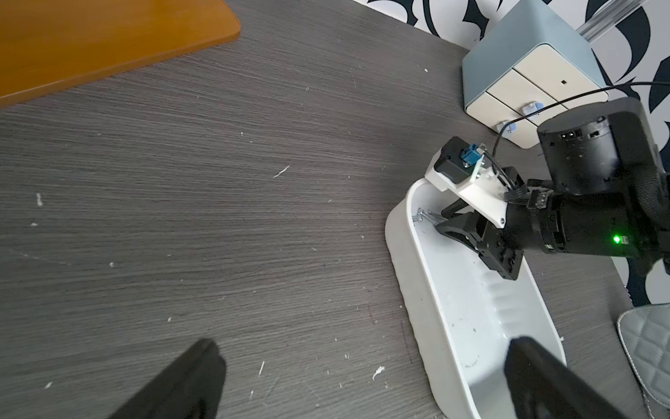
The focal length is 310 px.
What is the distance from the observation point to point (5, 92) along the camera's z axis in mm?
251

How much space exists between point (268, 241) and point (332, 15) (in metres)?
0.36

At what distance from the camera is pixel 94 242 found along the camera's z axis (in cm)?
25.1

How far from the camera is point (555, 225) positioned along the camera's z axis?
257 mm

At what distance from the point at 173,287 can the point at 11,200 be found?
124 mm

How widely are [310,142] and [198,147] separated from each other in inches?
4.81

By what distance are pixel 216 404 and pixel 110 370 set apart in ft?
0.59

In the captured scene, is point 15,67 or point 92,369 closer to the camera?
point 92,369

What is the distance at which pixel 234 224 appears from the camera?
300 mm

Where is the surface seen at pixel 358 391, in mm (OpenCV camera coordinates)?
(23, 156, 296)

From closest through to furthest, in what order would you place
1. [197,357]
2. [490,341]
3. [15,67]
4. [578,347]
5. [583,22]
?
[197,357] → [15,67] → [490,341] → [578,347] → [583,22]

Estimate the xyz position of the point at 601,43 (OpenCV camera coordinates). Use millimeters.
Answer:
(626, -365, 648)

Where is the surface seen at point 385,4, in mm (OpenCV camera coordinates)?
(99, -370, 557)

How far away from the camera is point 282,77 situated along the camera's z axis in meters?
0.39

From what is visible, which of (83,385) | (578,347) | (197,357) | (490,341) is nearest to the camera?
(197,357)

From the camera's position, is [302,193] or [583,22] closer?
[302,193]

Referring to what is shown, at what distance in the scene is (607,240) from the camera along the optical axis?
230 mm

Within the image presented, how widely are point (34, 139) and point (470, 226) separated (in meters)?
0.39

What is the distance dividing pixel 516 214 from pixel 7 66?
0.45 metres

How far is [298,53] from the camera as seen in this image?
0.41 m

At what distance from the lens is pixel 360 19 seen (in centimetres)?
50.4

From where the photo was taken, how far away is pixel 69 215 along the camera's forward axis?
251 millimetres

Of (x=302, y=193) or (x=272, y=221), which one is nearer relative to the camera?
(x=272, y=221)
